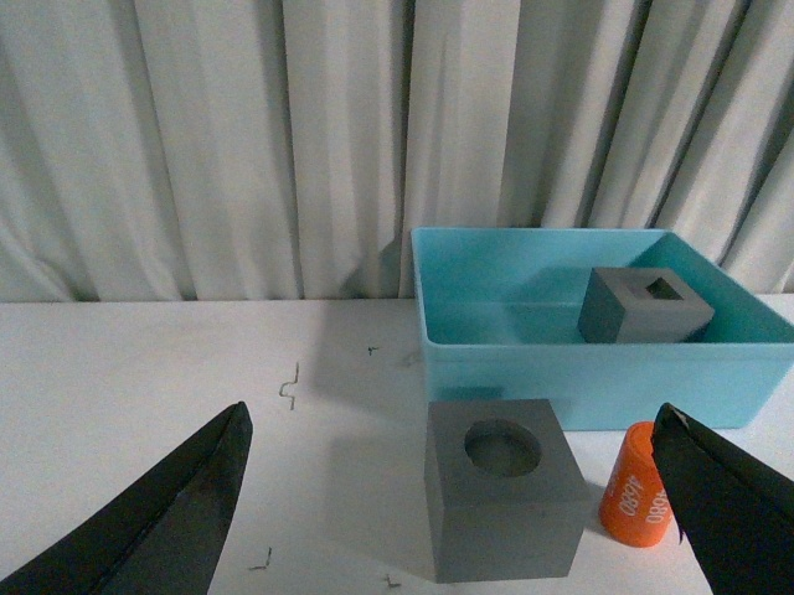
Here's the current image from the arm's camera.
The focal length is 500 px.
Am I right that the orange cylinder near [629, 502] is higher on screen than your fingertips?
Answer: no
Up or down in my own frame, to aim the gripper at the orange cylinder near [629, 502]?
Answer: down
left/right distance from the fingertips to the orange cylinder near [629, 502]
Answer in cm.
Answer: right 14.9
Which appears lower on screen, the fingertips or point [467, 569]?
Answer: point [467, 569]
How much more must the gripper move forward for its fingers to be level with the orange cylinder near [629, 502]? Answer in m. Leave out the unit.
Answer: 0.143
